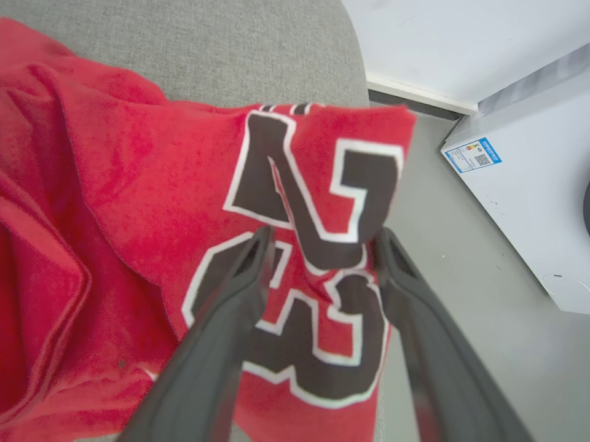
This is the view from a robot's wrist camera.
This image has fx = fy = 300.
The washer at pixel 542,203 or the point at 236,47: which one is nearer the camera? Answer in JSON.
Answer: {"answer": "point at 236,47"}
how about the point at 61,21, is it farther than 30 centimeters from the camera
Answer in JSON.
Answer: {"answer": false}
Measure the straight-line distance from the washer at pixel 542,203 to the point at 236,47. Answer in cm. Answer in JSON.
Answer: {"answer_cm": 70.6}
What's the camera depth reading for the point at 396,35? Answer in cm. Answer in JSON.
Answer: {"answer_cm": 47.0}
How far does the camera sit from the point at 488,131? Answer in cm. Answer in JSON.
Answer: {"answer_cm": 58.5}
